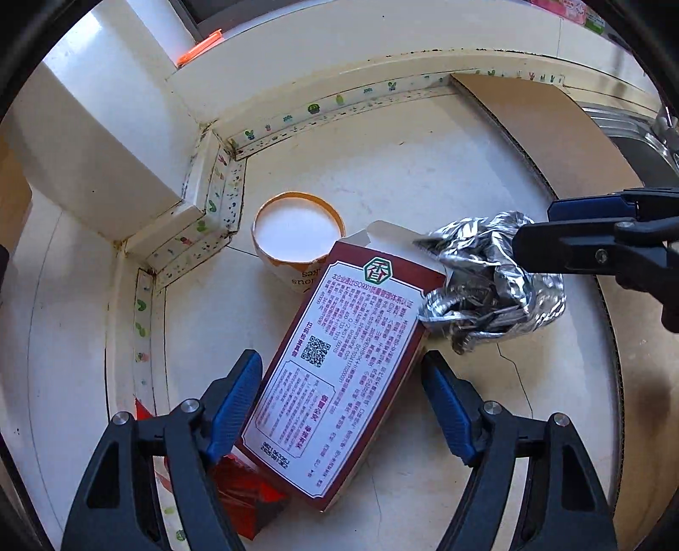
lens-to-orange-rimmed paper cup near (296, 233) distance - 132mm
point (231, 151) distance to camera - 219mm
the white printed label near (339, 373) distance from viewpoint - 105mm
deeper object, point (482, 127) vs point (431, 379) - point (482, 127)
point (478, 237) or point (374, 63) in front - point (478, 237)
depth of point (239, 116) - 193mm
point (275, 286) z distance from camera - 160mm
